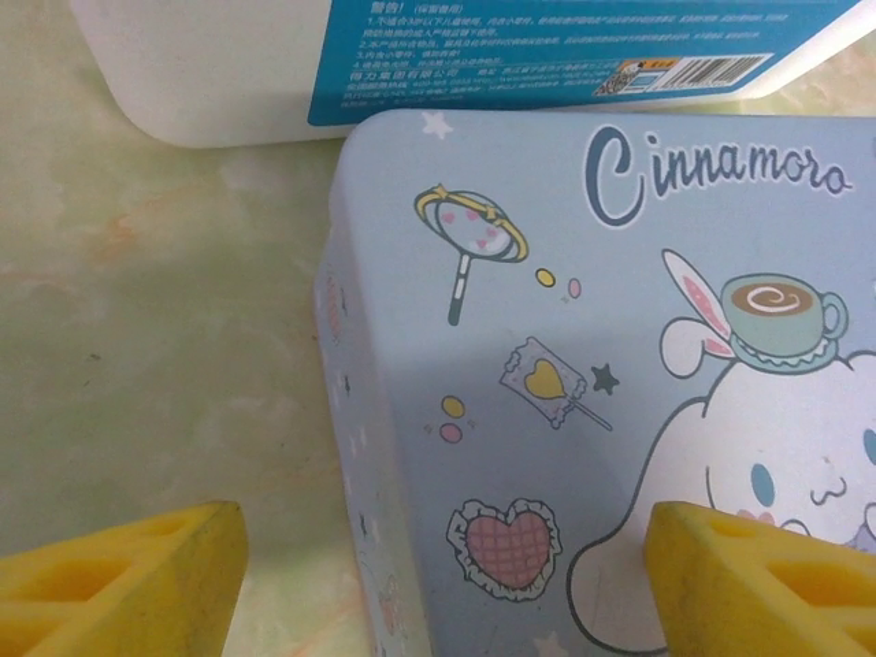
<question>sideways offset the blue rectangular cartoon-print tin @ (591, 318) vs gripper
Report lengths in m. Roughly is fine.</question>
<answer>Estimate: 0.03 meters to the right.</answer>
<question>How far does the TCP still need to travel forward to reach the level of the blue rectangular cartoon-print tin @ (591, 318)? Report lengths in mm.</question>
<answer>Around 19 millimeters to go.</answer>
